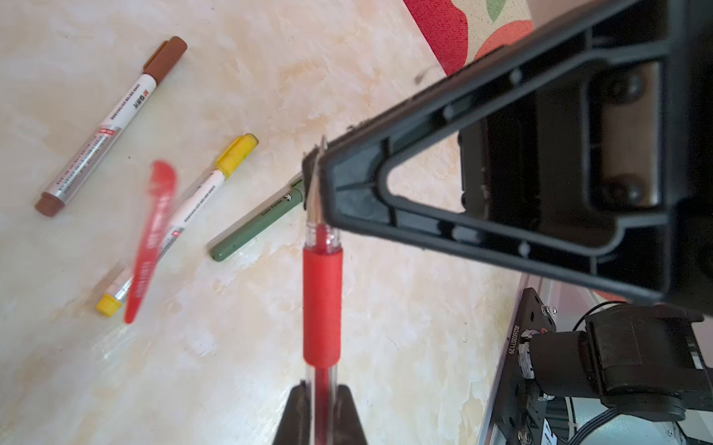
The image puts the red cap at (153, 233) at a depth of 17 cm.
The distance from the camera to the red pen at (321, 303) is 8 cm.
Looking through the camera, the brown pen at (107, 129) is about 17 cm away.
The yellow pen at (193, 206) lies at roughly 19 cm from the camera.
